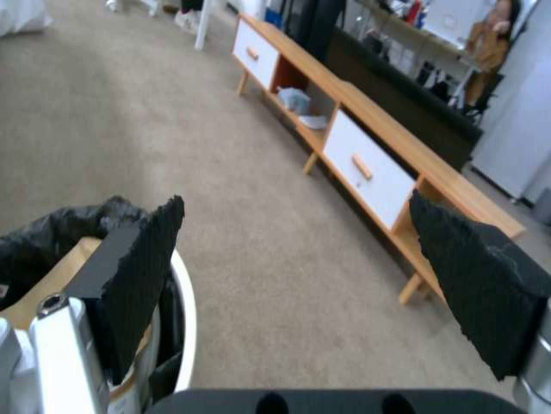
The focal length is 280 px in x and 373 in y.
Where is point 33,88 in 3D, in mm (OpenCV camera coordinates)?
(-989, -361, 1133)

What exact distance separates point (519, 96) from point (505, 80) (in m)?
0.20

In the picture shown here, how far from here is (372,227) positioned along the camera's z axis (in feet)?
4.77

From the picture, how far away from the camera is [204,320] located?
765 mm

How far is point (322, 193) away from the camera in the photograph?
58.95 inches

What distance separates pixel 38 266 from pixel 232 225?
2.597 feet

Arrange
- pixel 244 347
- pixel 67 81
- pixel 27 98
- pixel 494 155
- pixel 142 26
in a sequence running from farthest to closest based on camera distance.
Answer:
pixel 494 155 > pixel 142 26 > pixel 67 81 > pixel 27 98 > pixel 244 347

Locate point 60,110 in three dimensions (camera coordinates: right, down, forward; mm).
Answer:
(-862, -289, 1111)

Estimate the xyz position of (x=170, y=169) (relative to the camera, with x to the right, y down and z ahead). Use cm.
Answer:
(-43.0, -11.6, 114.3)

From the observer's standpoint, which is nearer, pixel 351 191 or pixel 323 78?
pixel 351 191

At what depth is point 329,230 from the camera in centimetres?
128.6

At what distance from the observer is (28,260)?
0.900ft

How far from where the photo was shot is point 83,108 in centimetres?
118.1

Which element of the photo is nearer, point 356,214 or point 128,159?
point 128,159

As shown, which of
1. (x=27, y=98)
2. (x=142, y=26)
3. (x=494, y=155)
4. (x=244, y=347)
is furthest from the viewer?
(x=494, y=155)

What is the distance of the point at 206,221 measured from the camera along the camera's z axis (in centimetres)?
102.4

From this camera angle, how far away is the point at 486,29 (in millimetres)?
2209

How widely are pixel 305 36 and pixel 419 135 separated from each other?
124.0 centimetres

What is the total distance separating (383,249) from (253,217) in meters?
0.66

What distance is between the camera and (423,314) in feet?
3.77

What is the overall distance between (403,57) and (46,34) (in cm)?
301.9

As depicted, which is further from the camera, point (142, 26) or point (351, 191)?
point (142, 26)

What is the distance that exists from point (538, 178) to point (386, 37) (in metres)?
2.04
